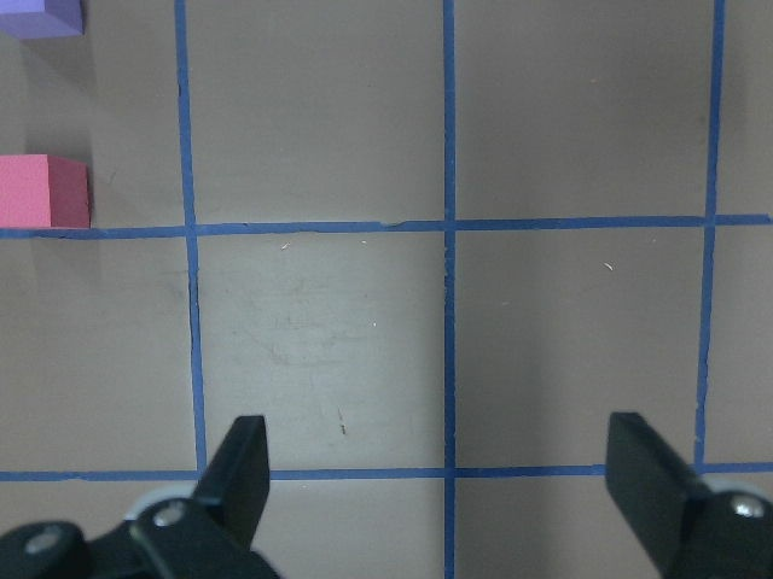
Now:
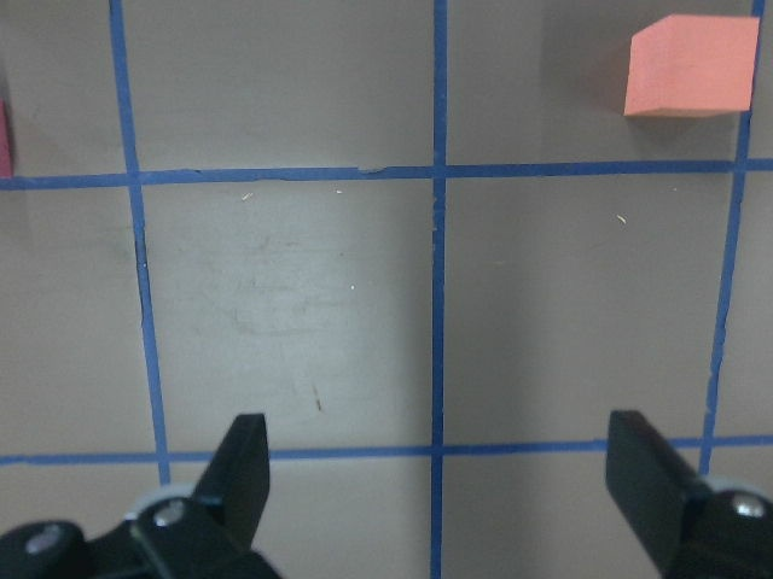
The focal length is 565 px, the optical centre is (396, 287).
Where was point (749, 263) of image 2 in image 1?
[724, 305]
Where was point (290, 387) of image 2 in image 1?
[318, 413]
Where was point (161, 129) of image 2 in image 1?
[216, 189]
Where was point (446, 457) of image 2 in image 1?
[458, 479]
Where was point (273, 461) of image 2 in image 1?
[300, 478]
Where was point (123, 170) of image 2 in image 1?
[182, 223]
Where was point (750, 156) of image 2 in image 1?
[718, 212]
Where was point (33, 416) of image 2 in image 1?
[91, 437]
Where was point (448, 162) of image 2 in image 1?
[457, 217]
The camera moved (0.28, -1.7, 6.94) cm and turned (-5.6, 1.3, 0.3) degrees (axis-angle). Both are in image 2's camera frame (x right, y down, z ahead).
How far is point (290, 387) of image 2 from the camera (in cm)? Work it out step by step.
Match in image 1: (318, 413)
Lens distortion: small
With the camera's turn undone = (318, 413) rotated by (5.6, -1.3, -0.3) degrees = (307, 357)
Shift in y = 357 − 387 = -30 px
Pixels from centre = 357 − 287 = 70 px
Depth = (focal length × move down − pixels from centre × move ahead) / shift = (565 × (-1.7) − 70 × 6.94) / (-30) = (-960.5 − 485.8) / (-30) = -1446.3 / (-30) = 48.2 cm
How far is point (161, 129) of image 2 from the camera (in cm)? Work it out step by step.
Match in image 1: (216, 189)
Lens distortion: small
With the camera's turn undone = (216, 189) rotated by (5.6, -1.3, -0.3) degrees = (197, 131)
Shift in x = 197 − 161 = 36 px
Pixels from centre = 197 − 396 = -199 px
Depth = (focal length × move right − pixels from centre × move ahead) / shift = (565 × 0.28 − (-199) × 6.94) / 36 = (158.2 − (-1381.06)) / 36 = 1539.26 / 36 = 42.8 cm
